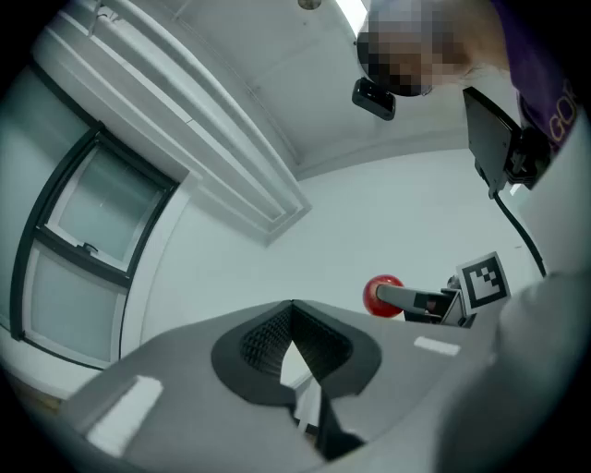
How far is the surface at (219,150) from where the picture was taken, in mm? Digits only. 937
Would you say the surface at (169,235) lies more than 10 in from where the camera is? Yes
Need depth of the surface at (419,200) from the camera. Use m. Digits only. 0.826
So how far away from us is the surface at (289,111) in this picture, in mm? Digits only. 1453
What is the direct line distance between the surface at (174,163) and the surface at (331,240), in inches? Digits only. 53.9
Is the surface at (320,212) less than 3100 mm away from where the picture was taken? Yes
